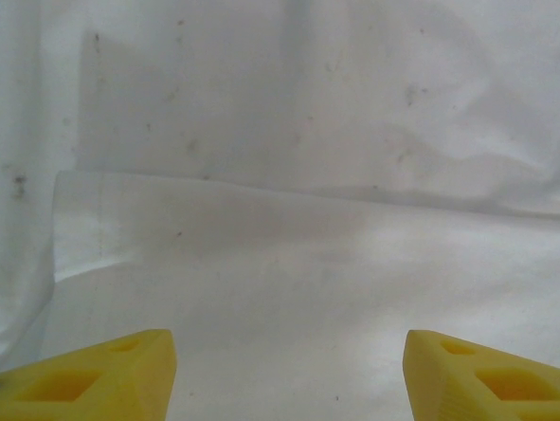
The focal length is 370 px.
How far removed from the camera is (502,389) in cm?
7.1

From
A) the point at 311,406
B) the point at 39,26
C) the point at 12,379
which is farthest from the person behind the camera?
the point at 311,406

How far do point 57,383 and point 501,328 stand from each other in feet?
0.56

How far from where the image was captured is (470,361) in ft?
0.24

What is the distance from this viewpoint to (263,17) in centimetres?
14.3

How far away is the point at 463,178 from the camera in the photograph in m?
0.16

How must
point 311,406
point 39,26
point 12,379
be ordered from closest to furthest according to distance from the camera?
point 12,379
point 39,26
point 311,406

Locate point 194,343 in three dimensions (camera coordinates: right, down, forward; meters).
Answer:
(-0.035, 0.054, 0.151)

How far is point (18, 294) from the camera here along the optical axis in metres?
0.14

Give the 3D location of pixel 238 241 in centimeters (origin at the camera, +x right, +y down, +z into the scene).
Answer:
(-1.7, 1.2, 14.9)

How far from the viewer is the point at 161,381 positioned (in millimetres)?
86

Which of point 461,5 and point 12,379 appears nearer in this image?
point 12,379

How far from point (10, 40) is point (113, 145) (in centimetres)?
5.1

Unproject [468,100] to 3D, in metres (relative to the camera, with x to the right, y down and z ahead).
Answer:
(0.079, -0.046, 0.154)

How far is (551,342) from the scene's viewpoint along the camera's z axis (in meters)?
0.17

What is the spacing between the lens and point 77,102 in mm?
139

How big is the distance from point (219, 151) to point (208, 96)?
0.070ft

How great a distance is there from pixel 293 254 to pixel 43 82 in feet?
0.38

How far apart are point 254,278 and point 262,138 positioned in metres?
0.06

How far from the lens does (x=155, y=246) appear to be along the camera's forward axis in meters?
0.15

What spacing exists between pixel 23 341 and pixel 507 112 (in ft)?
0.72

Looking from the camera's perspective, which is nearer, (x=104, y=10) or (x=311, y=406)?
(x=104, y=10)
